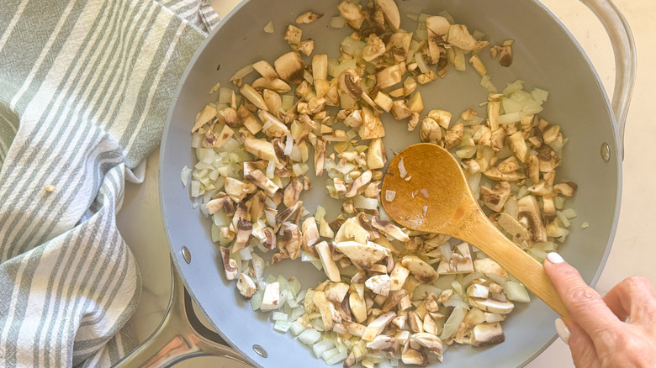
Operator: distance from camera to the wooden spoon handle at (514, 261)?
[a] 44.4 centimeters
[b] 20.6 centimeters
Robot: [a] 44.4 centimeters
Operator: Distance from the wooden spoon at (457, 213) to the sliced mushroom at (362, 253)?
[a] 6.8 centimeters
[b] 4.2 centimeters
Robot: [a] 6.8 centimeters
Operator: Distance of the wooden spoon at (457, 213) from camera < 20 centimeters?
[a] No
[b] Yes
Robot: [a] No
